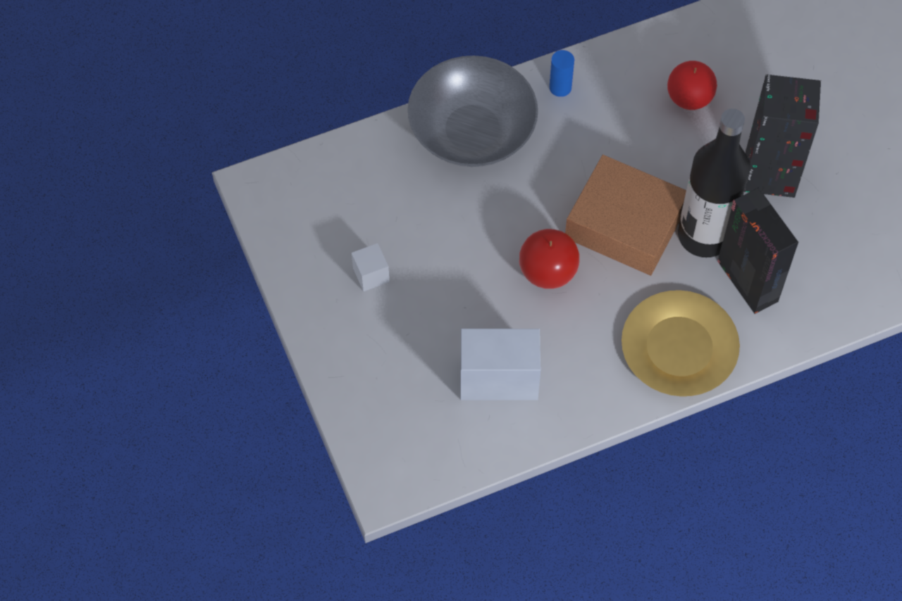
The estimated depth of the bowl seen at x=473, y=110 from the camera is 2.73 m.
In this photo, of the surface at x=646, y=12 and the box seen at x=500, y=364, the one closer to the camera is the box seen at x=500, y=364.
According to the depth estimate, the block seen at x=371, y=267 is 2.57 m from the camera.
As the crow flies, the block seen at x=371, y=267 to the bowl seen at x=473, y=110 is 0.32 m.
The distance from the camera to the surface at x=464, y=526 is 3.14 m.
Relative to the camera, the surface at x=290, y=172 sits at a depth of 2.69 m.
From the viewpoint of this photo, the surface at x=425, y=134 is 2.69 m away.
